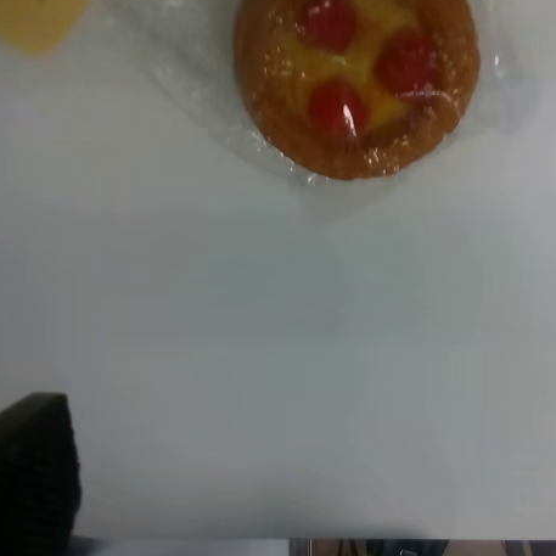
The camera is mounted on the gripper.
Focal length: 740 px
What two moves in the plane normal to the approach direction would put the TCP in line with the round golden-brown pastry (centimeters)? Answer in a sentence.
The alignment correction needed for the round golden-brown pastry in the gripper's frame is 0.1 cm left and 4.5 cm up.
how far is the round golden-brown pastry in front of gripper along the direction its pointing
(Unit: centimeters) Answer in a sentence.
The remaining forward travel before the fingers are even with the round golden-brown pastry is 12.1 cm.
